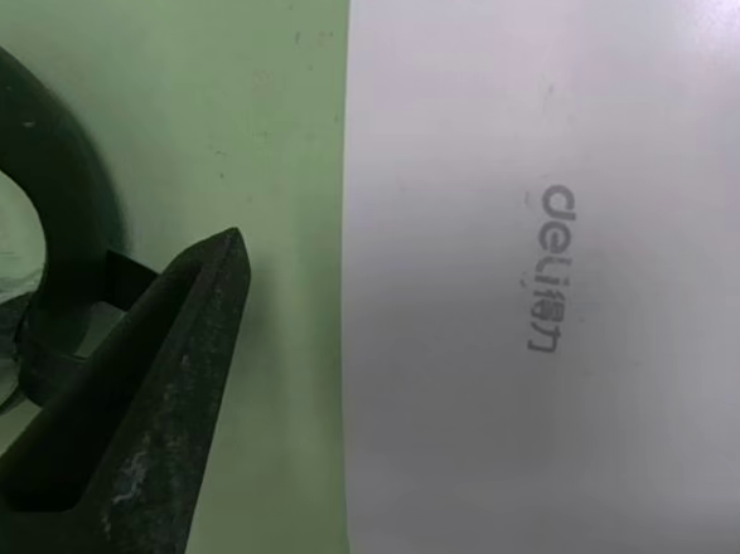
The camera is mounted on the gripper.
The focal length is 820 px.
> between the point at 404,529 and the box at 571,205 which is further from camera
point at 404,529
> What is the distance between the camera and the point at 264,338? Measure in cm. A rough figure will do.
16
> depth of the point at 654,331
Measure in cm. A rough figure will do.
13
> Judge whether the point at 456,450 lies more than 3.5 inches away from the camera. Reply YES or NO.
YES
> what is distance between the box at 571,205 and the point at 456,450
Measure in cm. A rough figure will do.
5
